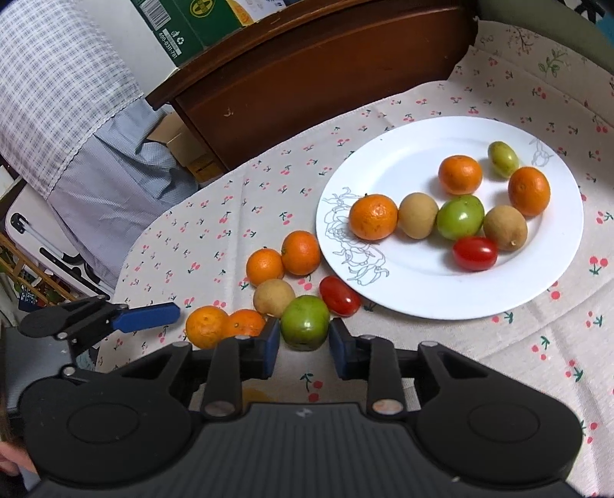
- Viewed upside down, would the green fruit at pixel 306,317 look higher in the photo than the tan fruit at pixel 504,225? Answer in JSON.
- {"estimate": "yes"}
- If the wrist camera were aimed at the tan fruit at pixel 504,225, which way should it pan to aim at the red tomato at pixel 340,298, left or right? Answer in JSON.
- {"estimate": "left"}
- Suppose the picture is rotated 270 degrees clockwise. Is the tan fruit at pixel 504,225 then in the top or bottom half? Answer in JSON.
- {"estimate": "top"}
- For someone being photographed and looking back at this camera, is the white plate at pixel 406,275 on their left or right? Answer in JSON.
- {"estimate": "left"}
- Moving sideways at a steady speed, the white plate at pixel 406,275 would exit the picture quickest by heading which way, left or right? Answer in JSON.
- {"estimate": "right"}
